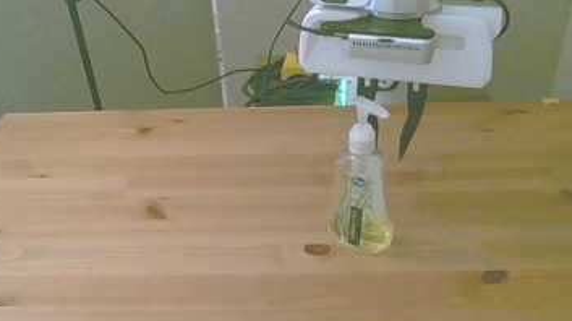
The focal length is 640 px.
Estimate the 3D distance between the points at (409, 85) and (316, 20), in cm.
11.7
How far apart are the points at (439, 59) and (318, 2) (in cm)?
13.3
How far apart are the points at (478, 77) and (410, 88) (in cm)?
7.0
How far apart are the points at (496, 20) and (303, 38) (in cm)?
19.1
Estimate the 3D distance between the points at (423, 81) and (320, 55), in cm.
11.1
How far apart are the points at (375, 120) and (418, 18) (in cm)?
12.5
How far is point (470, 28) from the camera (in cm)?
61.1
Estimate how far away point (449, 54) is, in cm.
63.0
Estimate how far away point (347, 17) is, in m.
0.63
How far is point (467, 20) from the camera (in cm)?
60.9
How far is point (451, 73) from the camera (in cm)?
63.8
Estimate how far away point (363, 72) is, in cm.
66.5
